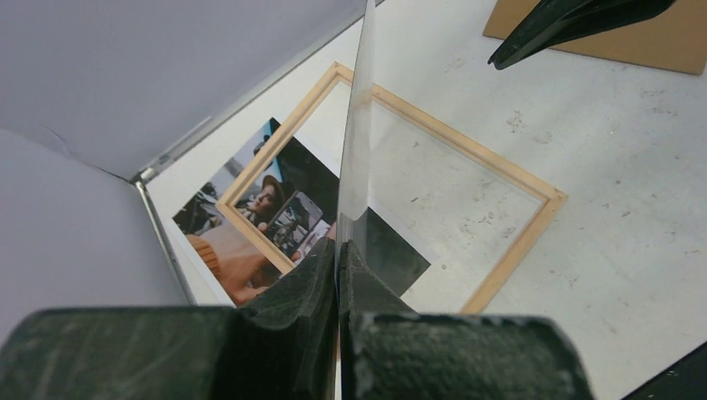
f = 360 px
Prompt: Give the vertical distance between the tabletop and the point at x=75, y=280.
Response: 17.0 cm

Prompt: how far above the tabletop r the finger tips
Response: 39.5 cm

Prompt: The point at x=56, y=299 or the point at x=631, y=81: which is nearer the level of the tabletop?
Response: The point at x=631, y=81

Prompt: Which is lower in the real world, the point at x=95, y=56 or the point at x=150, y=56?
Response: The point at x=150, y=56

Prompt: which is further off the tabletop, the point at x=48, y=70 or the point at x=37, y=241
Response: The point at x=48, y=70

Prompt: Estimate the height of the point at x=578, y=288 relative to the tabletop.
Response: 0.0 cm

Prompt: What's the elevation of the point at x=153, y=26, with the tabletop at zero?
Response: 20.4 cm

